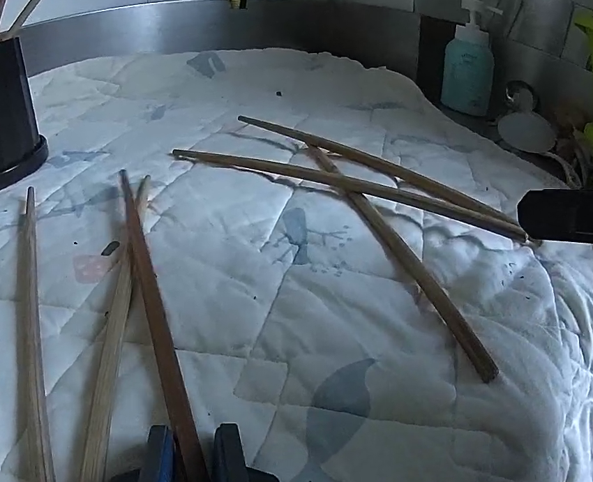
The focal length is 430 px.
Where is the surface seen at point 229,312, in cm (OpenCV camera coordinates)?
(-2.6, 2.8, 16.4)

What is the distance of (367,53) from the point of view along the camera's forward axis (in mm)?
639

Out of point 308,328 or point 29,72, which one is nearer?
point 308,328

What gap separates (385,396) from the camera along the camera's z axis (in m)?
0.14

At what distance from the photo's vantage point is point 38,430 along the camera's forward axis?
107 mm

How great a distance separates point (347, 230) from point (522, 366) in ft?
0.36

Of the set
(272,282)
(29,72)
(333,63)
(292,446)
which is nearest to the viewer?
(292,446)

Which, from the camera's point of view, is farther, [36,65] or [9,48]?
[36,65]

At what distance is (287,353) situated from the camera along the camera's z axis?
5.87 inches

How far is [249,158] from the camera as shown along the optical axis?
0.28m

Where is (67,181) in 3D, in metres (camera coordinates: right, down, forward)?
(-0.155, -0.047, 0.266)

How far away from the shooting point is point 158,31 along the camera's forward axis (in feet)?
1.56

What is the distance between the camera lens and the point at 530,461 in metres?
0.12

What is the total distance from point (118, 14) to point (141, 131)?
0.692 feet

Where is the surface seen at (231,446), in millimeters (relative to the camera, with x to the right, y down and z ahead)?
(-15, 51, 96)

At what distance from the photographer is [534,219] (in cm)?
15.3

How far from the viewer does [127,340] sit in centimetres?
14.6

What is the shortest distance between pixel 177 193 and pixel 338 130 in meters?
0.17

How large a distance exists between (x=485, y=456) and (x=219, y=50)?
56.0cm

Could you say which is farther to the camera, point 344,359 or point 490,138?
point 490,138

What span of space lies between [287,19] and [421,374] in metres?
0.59

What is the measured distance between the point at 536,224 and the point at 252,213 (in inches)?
5.65

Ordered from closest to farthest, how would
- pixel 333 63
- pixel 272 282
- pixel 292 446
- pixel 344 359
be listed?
pixel 292 446, pixel 344 359, pixel 272 282, pixel 333 63
